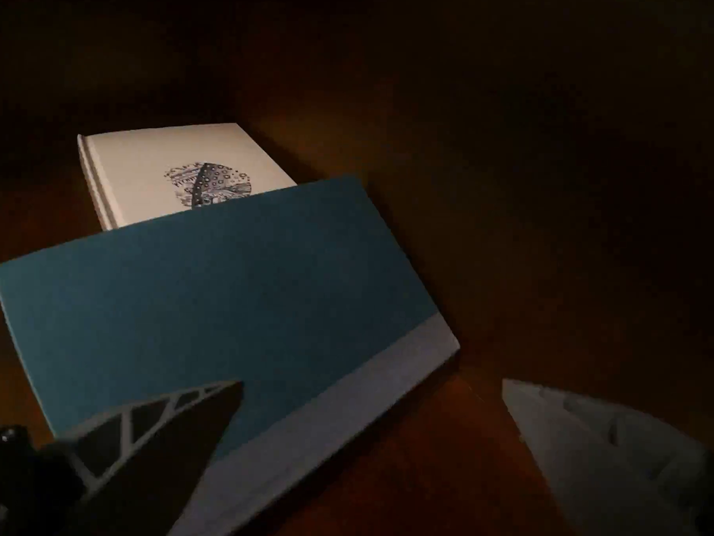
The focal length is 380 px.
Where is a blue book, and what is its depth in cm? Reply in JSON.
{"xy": [287, 292], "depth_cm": 23.4}
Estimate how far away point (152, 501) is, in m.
0.068
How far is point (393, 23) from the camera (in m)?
0.241
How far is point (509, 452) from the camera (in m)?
0.271
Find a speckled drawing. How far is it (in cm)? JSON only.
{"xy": [200, 183], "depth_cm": 30.7}
